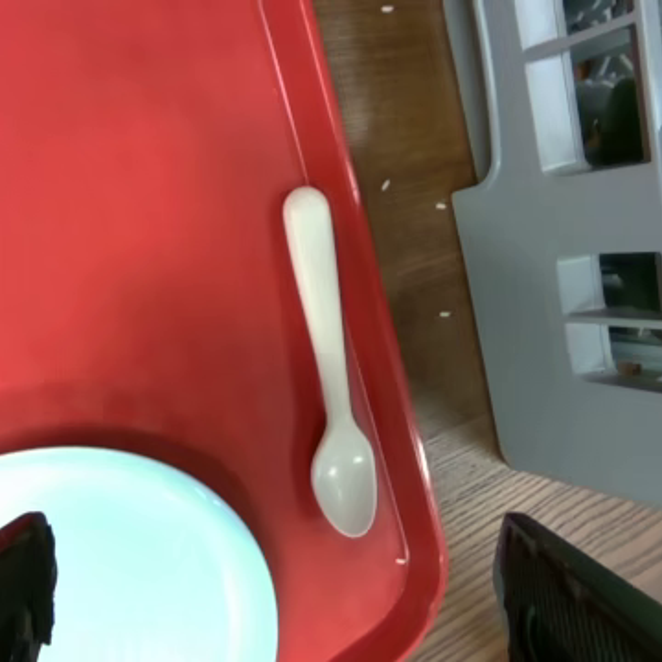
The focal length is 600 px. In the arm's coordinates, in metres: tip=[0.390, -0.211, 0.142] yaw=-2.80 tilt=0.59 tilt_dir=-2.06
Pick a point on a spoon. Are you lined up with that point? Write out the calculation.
Spoon: pixel (342, 460)
Going straight down, the gripper lands at: (104, 391)
Error right in the image ≈ 0.104 m
Error up in the image ≈ -0.038 m
Image right, in the arm's axes = (cos(yaw), sin(yaw)) = (cos(-2.80), sin(-2.80)) = (-0.942, -0.335)
Image up, in the arm's axes = (-sin(yaw), cos(yaw)) = (0.335, -0.942)
Move = error right × image right + error up × image up = 0.104 × (-0.942, -0.335) + (-0.038) × (0.335, -0.942) = (-0.111, 0.001) m
New position = tip + move = (0.390, -0.211) + (-0.111, 0.001) = (0.279, -0.210) m
Distance to move = √((-0.111)² + 0.001²) = 0.111 m
Lined up (within 0.02 m)? 0.111 ≥ 0.02, so no
